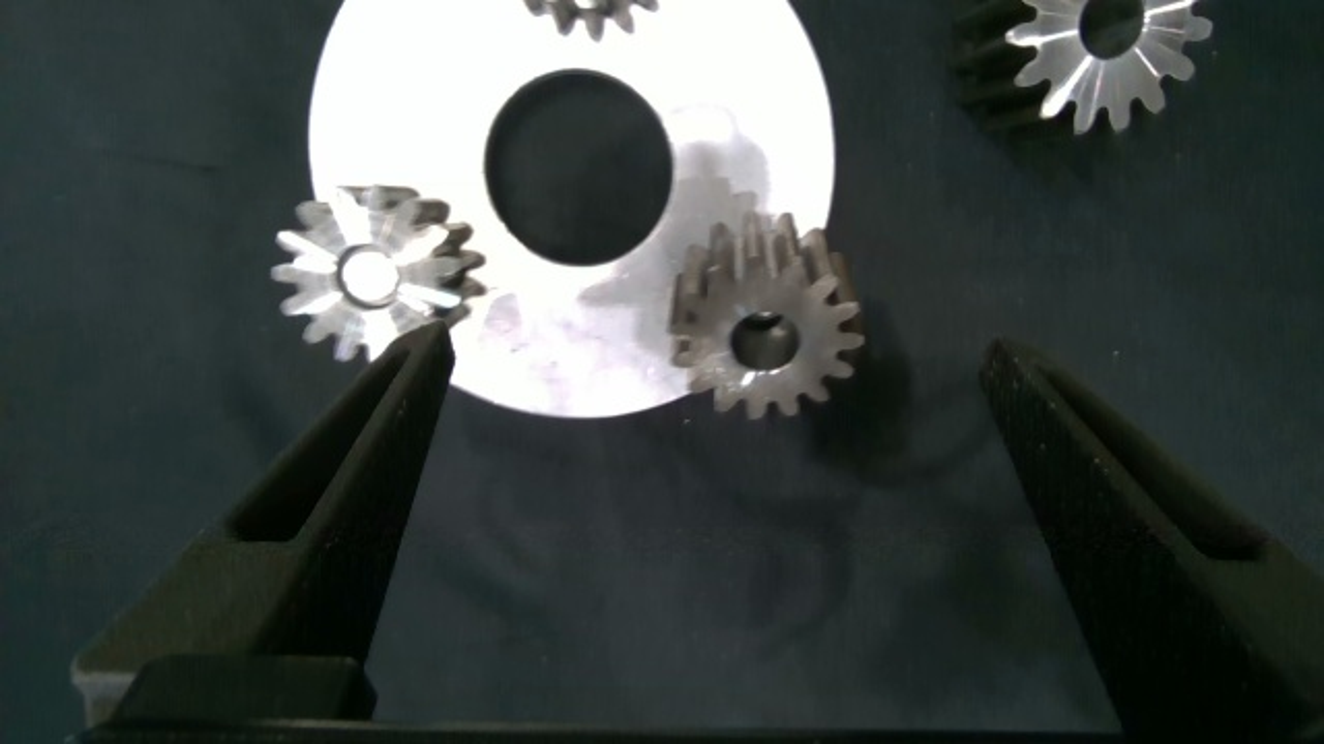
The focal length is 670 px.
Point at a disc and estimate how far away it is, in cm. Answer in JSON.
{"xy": [414, 125], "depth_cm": 17.2}
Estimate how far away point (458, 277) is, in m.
0.160
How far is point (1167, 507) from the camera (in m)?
0.087
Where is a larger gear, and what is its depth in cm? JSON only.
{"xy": [369, 273], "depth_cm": 15.3}
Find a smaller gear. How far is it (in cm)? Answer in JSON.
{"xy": [1107, 50], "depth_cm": 15.9}
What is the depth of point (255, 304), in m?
0.190
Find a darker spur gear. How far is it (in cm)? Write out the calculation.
Pixel: (768, 327)
Endpoints: (671, 327), (857, 304)
Apparent size = sqrt((857 - 671)**2 + (327 - 304)**2) = 187 px
Real size ~ 4.2 cm
Depth = focal length * real size / apparent size = 670 * 4.2 / 187 = 15.0 cm
